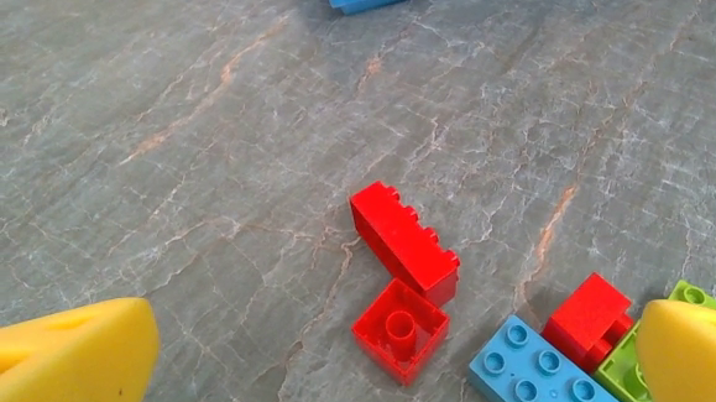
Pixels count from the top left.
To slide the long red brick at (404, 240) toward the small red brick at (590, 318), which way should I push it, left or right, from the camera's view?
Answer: right
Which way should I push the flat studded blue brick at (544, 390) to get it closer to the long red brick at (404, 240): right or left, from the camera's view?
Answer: left
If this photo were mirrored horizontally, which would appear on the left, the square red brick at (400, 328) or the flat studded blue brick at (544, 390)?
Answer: the flat studded blue brick
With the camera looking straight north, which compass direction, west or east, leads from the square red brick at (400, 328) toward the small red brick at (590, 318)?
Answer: east
